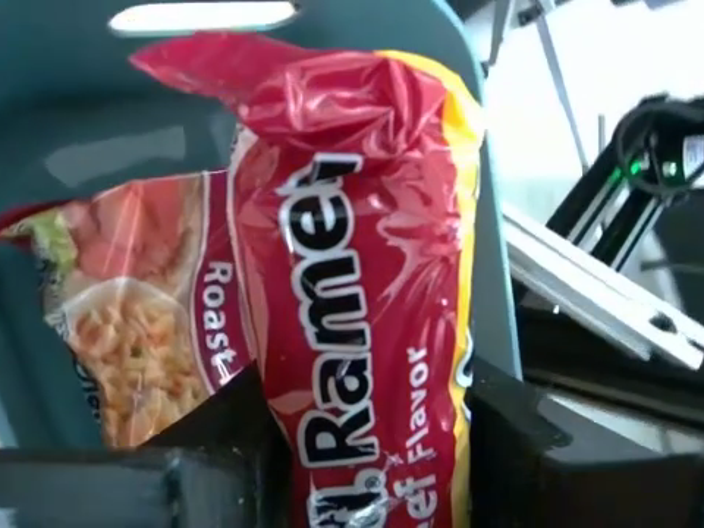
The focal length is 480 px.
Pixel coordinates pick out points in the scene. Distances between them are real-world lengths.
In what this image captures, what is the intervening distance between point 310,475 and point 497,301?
113mm

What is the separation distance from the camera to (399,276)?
0.063 metres

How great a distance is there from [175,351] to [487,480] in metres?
0.088

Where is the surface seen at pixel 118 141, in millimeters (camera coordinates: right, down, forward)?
(-74, -39, 144)

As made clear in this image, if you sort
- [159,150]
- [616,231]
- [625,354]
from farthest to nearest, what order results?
[616,231] → [625,354] → [159,150]

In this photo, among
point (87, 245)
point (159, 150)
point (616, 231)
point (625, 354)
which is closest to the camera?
point (87, 245)

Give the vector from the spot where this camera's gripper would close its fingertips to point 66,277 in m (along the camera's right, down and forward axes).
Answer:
(-0.079, -0.017, 0.012)

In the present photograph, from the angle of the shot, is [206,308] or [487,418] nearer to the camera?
[487,418]

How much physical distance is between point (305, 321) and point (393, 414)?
0.70 inches

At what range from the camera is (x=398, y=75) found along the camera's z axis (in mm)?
61

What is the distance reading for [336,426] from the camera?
6.5 centimetres

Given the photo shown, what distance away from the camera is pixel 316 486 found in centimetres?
6.6

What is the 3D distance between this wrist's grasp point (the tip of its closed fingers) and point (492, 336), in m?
0.074

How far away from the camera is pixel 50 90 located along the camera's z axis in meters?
0.118

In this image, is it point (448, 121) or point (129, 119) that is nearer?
point (448, 121)

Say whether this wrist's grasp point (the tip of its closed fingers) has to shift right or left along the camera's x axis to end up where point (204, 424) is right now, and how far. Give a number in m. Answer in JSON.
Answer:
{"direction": "left", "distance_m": 0.022}

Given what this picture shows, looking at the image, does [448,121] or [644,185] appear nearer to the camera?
[448,121]

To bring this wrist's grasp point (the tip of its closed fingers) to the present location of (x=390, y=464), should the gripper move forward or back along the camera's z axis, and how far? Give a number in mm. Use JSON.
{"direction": "back", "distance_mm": 43}

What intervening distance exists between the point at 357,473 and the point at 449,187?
4.1 cm

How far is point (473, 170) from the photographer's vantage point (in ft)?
0.211

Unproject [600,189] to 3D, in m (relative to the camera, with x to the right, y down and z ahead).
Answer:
(0.177, -0.053, 0.352)

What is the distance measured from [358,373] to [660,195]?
418 mm

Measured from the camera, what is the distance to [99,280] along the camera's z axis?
123mm

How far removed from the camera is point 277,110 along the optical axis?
6.0 centimetres

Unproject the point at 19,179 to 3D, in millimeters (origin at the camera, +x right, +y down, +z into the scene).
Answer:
(-95, -24, 129)

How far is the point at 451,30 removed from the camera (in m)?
0.136
